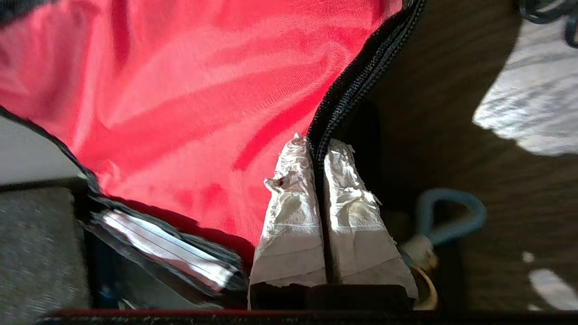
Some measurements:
**Question:** the camera and the surface at (496, 267) less than 100 mm apart?
A: Yes
B: No
**Answer:** B

**Question:** Looking at this photo, what's the depth of the surface at (530, 270)?
A: 192 mm
B: 409 mm
**Answer:** A

**Question:** Depth reading at the surface at (495, 258)?
A: 204 mm
B: 410 mm
**Answer:** A

**Question:** Guess how far the surface at (200, 68) is from the lens.
A: 140 mm
B: 310 mm
C: 208 mm
**Answer:** C

**Question:** What is the depth value of the surface at (214, 81)?
A: 204 mm
B: 104 mm
**Answer:** A

